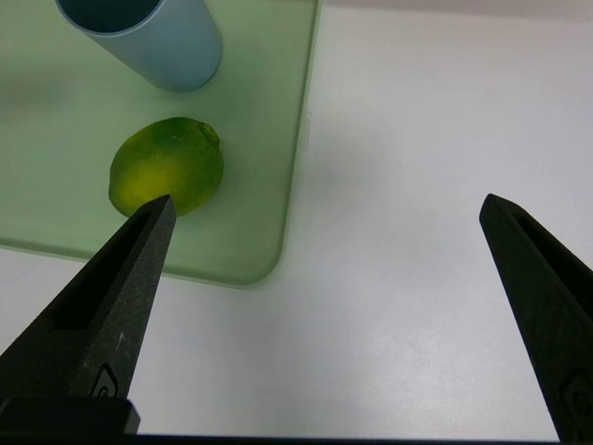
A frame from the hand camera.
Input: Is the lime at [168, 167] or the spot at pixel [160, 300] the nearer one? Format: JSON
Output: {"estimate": "lime at [168, 167]"}
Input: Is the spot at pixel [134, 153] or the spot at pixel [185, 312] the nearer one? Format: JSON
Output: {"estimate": "spot at pixel [134, 153]"}
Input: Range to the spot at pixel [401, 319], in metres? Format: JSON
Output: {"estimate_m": 0.296}
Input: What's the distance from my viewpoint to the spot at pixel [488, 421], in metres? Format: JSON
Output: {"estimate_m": 0.285}
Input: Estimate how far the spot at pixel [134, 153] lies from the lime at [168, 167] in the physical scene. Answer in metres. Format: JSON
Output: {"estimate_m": 0.025}
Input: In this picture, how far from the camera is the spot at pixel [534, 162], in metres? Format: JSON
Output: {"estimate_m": 0.292}
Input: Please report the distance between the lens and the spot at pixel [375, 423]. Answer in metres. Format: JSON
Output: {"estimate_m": 0.294}
